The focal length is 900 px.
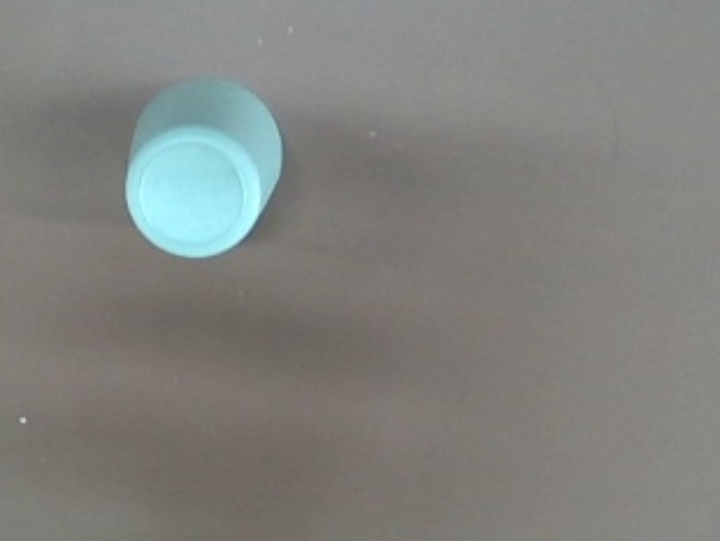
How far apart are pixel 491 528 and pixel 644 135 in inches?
9.21

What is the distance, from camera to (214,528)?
0.515 metres

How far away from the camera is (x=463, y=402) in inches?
19.71

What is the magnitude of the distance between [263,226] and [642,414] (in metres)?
0.233

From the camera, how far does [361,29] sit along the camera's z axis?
1.413 ft

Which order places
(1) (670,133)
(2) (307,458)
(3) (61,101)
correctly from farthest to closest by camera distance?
(2) (307,458) > (1) (670,133) > (3) (61,101)

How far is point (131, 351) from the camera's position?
0.474 metres

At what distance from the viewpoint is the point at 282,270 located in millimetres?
467

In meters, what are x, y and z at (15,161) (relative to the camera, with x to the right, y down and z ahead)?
(-0.174, -0.055, 0.435)

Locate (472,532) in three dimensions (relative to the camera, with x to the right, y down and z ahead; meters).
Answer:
(0.064, 0.152, 0.530)

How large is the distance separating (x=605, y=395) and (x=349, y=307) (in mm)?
149

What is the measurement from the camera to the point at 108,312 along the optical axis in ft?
1.526

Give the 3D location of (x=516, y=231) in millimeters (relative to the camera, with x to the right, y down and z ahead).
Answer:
(78, -20, 471)

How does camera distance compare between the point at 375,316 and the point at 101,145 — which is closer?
the point at 101,145

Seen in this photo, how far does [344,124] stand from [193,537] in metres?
0.254

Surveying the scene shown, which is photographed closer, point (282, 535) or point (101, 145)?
point (101, 145)

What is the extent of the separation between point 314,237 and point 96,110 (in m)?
0.127

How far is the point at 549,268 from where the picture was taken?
0.479 metres

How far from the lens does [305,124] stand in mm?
443

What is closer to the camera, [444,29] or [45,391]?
[444,29]

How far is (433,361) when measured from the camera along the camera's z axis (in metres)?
0.491

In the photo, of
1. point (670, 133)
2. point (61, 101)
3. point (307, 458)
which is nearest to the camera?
point (61, 101)
